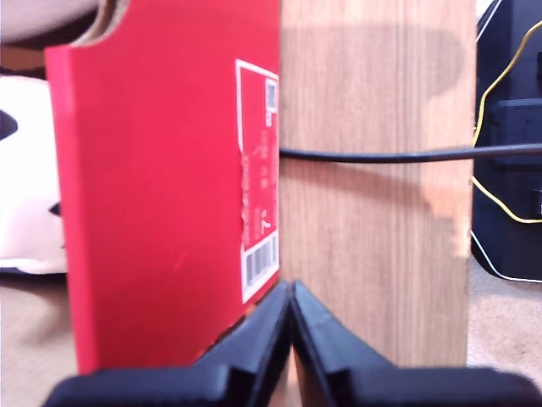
farther from camera (the spot at pixel (192, 208) vs the white barcode label at (259, 182)): The white barcode label at (259, 182).
the spot at pixel (238, 286) z distance from camera: 6 inches.
proximity winner the spot at pixel (138, 309) vs the wooden tabletop at (373, 254): The spot at pixel (138, 309).
the spot at pixel (73, 102) distance to camera: 3 inches.
nearer item, the spot at pixel (388, 281) vs the spot at pixel (206, 206): The spot at pixel (206, 206).
depth of the spot at pixel (331, 261): 7 inches.
